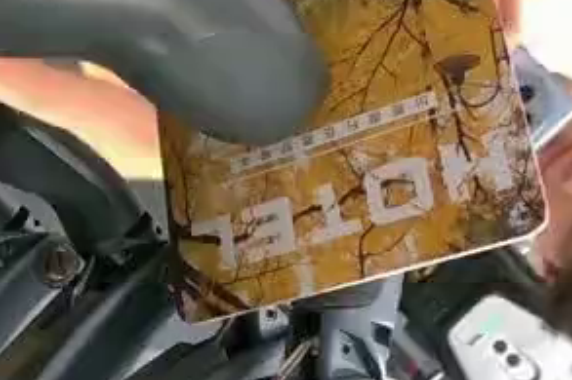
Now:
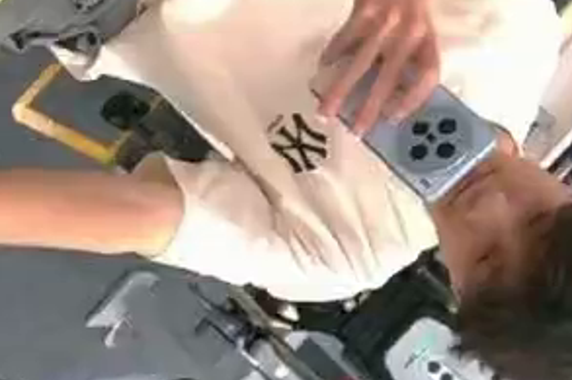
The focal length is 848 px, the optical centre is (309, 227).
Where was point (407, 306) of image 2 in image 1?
[473, 283]
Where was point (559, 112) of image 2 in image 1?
out of view
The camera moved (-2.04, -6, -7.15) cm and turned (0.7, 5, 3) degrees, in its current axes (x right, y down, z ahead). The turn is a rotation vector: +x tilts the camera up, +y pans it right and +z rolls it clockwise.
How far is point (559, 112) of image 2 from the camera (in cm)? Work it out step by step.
In image 1: out of view, so can't triangulate
Depth ~ 297.5 cm
